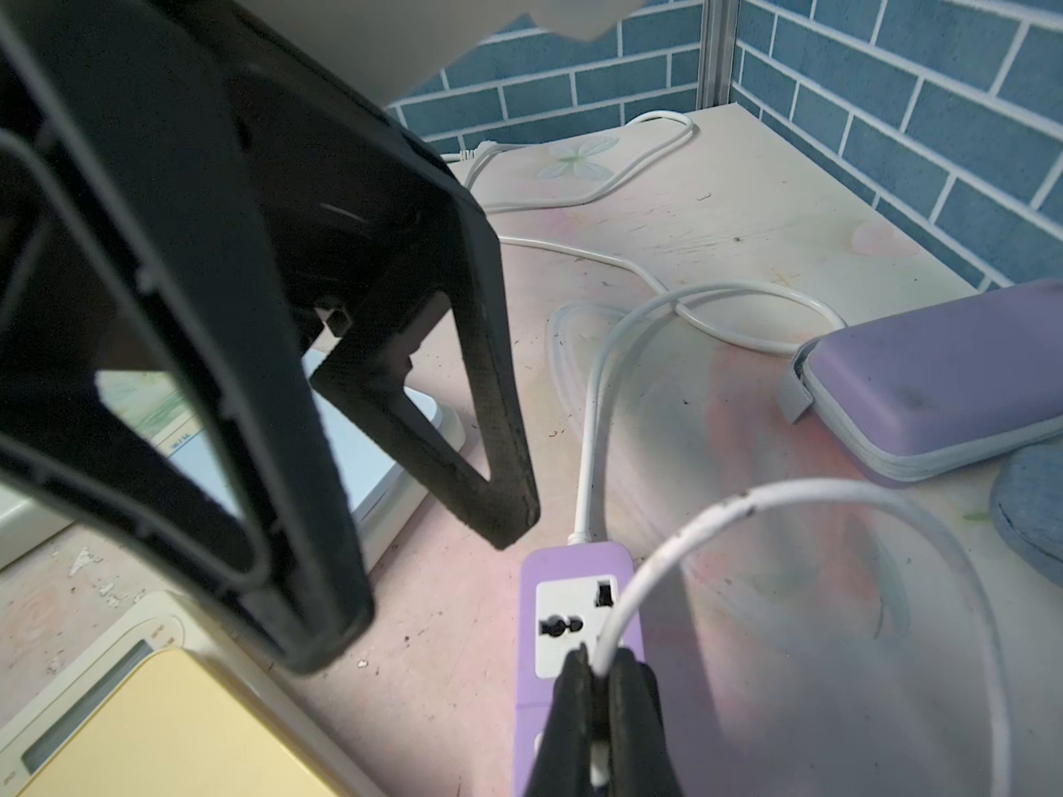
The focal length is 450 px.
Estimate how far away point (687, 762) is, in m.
0.172
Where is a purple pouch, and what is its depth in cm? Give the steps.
Location: (951, 383)
Edge pixels: (940, 304), (991, 456)
Size in pixels = sqrt((991 - 940)^2 + (456 - 304)^2) = 160 px
True size: about 8.1 cm
Distance from the camera = focal length * true size / size in pixels = 450 * 8.1 / 160 = 22.8 cm
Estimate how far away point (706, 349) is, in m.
0.307
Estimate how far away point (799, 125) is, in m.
0.455
